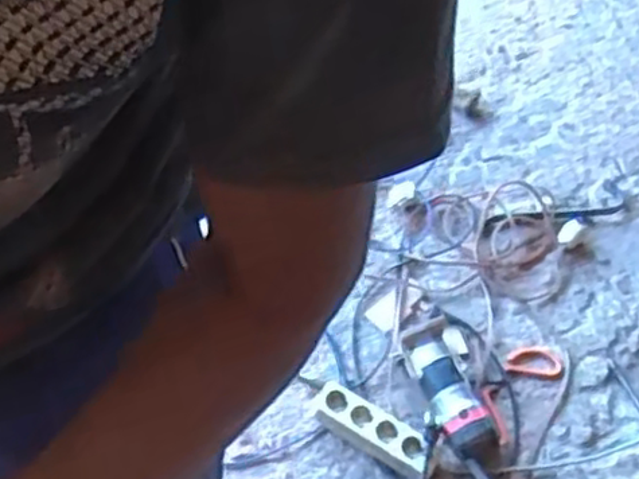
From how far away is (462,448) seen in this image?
1.279m

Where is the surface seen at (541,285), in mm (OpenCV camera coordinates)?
(379, 79, 1478)

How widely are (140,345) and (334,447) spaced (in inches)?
37.71

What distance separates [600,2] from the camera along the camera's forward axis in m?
1.861

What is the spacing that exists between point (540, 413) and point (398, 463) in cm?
25.4

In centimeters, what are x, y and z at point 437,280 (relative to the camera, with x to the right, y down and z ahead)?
(20.4, 7.1, 148.0)

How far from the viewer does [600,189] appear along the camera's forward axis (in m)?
1.601

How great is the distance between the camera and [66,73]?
0.826ft

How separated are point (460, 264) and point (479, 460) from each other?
36.2cm

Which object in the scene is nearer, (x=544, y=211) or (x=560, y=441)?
(x=560, y=441)

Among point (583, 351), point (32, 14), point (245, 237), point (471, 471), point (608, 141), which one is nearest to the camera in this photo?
point (32, 14)

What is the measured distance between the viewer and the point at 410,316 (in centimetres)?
141.4

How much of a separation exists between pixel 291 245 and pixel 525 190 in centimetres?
125.3

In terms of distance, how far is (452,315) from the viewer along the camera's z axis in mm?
1452

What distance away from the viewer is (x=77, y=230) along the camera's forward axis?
0.380 metres

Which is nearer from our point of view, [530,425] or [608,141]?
[530,425]

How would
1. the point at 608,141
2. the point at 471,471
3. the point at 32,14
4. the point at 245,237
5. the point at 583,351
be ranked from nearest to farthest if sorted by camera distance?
the point at 32,14, the point at 245,237, the point at 471,471, the point at 583,351, the point at 608,141

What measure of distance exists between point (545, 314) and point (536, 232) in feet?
0.512

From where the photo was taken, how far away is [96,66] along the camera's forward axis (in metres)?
0.256

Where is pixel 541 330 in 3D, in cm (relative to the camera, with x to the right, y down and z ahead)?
(36.6, 15.0, 142.8)

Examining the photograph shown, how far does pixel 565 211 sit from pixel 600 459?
45.0cm

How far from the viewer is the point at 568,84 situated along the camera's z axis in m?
1.742

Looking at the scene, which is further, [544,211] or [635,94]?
[635,94]
